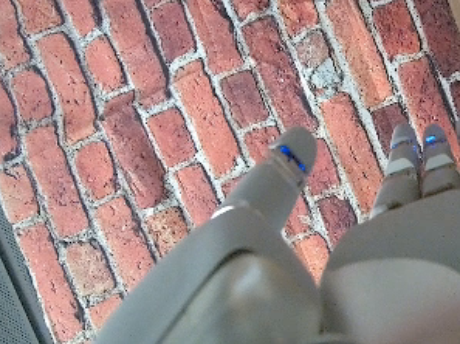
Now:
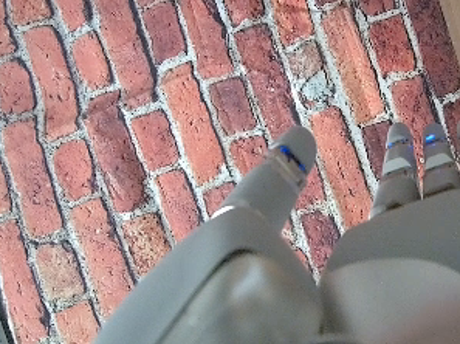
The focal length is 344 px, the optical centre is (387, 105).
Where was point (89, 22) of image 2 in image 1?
[99, 26]
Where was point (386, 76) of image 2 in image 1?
[392, 59]
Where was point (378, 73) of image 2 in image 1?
[385, 57]
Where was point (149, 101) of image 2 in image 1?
[163, 99]
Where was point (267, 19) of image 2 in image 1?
[272, 11]
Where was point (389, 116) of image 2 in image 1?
[398, 99]
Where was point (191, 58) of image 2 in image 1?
[200, 54]
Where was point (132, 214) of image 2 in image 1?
[154, 210]
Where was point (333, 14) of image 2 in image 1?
[337, 2]
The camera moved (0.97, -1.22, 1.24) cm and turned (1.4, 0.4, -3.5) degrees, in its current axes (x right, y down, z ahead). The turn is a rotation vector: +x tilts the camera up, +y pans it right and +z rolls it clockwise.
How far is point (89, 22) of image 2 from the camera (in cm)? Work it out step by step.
Same point in image 1: (99, 26)
Lens distortion: small, but non-square pixels can throw off triangulation
Estimated depth ≈ 57.1 cm
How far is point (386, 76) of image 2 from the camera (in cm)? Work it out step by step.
Same point in image 1: (392, 59)
Lens distortion: small
Without the rotation = (392, 59) rotated by (-1.4, -0.4, 3.5) degrees = (392, 68)
Parallax in y = 68 - 76 = -8 px, too small to triangulate
Estimated depth ≈ 55.3 cm
